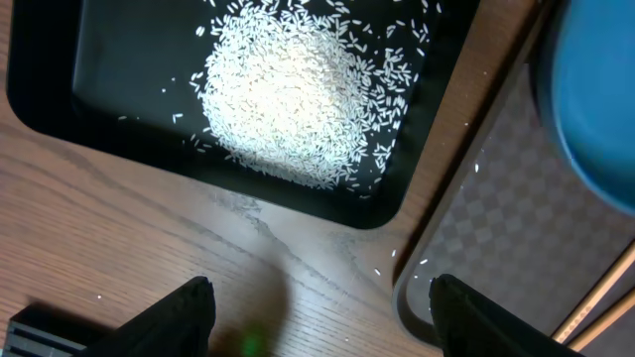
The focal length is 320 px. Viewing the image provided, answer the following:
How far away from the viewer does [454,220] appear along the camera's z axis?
0.26 metres

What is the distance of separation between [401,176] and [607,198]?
0.15 meters

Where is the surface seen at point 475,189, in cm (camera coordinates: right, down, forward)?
(12.4, 0.8, 25.5)

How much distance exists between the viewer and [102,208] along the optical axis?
271 mm

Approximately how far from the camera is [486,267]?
270 millimetres

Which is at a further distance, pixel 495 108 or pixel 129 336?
pixel 495 108

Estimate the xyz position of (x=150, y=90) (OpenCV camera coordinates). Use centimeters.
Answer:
(-12.9, -6.7, 24.4)

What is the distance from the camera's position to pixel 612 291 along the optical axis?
0.27 metres

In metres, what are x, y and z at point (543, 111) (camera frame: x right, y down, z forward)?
(0.163, -0.049, 0.232)

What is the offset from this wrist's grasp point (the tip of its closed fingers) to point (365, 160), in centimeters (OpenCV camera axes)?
(3.7, -4.9, 15.7)

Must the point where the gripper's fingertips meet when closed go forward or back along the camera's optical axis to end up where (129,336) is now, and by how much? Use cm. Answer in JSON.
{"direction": "back", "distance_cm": 3.3}

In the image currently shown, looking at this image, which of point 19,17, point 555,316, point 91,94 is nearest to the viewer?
point 19,17

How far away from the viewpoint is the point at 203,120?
247mm

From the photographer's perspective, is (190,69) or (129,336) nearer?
(129,336)

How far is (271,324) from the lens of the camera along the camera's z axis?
11.56 inches

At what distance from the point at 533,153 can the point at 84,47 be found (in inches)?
13.76

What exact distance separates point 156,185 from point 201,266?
0.08 m

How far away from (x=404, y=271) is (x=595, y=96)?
0.635 feet

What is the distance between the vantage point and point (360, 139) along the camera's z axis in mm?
248

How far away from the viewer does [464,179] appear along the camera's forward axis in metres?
0.25

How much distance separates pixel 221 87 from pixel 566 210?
288mm

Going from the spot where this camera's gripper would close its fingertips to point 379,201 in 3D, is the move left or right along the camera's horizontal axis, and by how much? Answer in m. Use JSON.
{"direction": "right", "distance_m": 0.047}

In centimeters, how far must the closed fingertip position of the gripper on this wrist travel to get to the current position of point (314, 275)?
19.2

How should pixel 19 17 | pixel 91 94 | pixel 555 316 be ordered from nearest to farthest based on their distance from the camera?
1. pixel 19 17
2. pixel 91 94
3. pixel 555 316

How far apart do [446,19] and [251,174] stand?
18.1 cm

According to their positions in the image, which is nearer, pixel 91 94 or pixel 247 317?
pixel 91 94

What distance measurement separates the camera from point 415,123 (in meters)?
0.24
